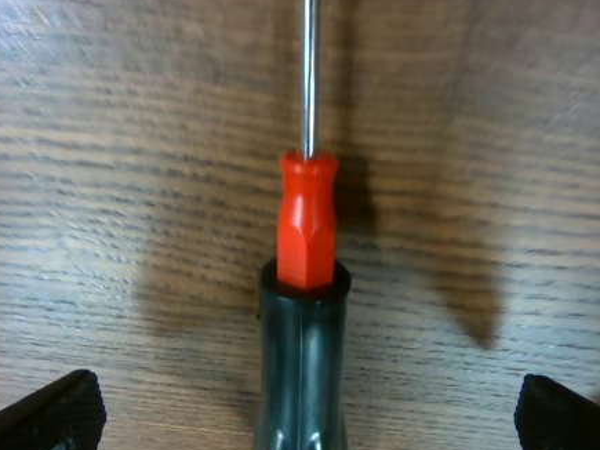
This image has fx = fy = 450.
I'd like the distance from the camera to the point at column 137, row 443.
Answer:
around 12.7 centimetres
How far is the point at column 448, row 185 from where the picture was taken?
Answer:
around 8.9 centimetres
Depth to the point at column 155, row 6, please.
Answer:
around 7.9 centimetres
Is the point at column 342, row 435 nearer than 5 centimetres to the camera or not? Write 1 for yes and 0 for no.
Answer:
0
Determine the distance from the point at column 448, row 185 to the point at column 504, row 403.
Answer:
around 6.3 centimetres
